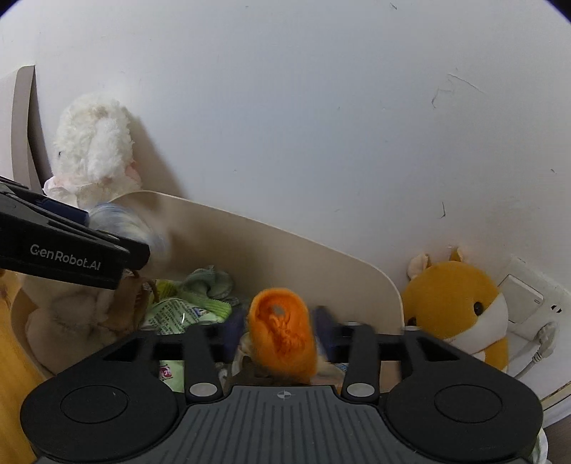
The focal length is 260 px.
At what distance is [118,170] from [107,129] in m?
0.045

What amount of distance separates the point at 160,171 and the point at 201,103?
0.099m

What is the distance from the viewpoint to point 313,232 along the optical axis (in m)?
0.249

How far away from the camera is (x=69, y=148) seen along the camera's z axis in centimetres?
18.1

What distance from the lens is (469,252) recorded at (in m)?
0.198

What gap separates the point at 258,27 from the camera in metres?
0.151

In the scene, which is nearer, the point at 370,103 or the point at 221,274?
the point at 370,103

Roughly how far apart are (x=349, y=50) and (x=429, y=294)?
0.198 metres

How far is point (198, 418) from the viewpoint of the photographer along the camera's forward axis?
0.045m

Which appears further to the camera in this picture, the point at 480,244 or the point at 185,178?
the point at 185,178

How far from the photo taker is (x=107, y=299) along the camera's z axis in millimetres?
149

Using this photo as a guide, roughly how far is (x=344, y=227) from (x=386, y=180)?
59mm

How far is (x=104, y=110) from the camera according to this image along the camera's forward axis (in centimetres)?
18.8

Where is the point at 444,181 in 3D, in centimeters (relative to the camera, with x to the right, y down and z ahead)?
(12.9, -5.2, 17.6)

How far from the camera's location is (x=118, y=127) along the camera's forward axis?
196 mm

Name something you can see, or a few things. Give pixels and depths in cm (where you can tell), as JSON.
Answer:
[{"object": "white plush sheep", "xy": [92, 146], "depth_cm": 18.5}, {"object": "beige bin", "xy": [285, 250], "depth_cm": 22.3}, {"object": "orange plush hamster", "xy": [460, 303], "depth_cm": 16.8}, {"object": "green packet", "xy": [171, 314], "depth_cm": 17.6}, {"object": "wall socket", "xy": [528, 299]}]

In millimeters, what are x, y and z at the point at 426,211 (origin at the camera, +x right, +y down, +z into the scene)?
(121, -30, 196)
